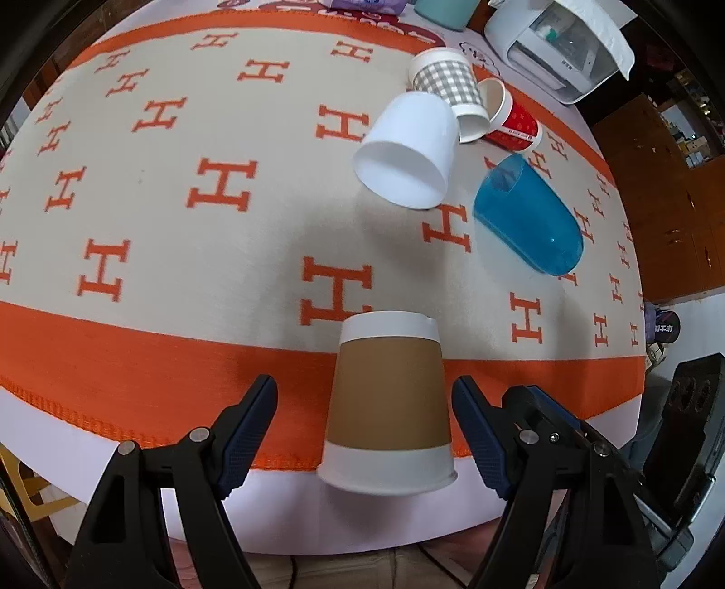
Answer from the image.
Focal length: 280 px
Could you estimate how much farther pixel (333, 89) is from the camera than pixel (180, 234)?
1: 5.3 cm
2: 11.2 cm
1
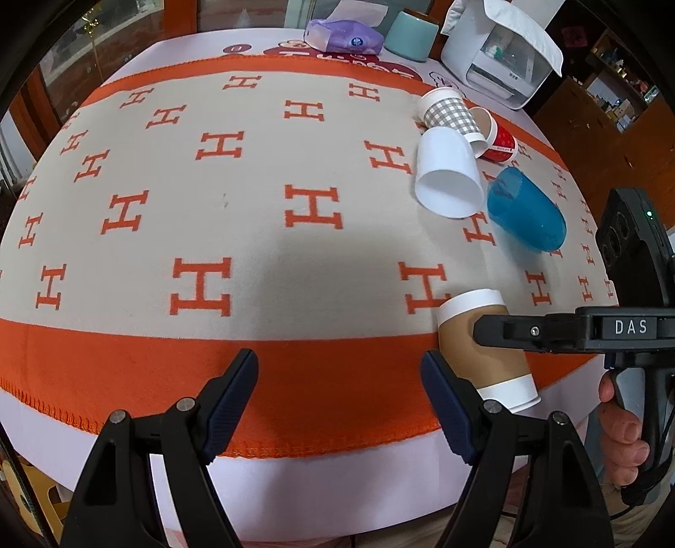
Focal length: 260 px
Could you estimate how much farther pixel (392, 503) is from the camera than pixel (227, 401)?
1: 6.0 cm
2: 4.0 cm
1
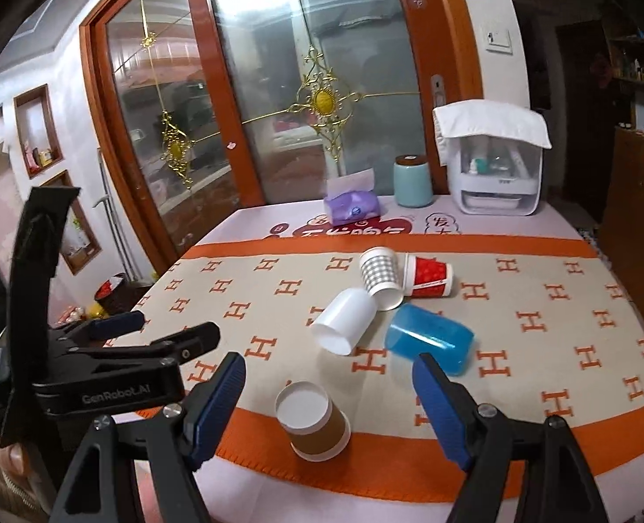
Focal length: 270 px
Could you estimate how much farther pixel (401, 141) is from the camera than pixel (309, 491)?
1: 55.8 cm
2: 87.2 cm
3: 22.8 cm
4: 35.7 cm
1
